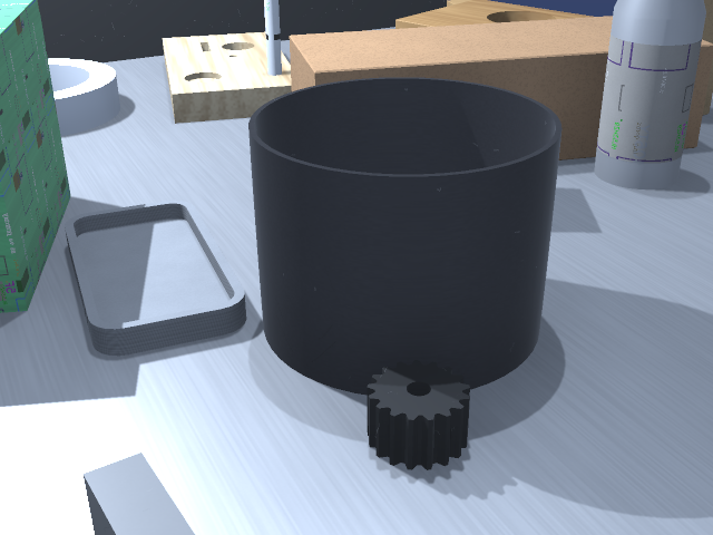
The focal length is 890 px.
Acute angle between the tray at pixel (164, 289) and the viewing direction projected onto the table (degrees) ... 21
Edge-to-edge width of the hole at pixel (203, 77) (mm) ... 25
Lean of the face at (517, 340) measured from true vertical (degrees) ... 1
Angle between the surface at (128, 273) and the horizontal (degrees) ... 0
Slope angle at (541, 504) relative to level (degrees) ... 0
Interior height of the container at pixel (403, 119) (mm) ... 82
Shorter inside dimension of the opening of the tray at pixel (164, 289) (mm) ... 53
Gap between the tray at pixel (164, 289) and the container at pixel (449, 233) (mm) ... 7
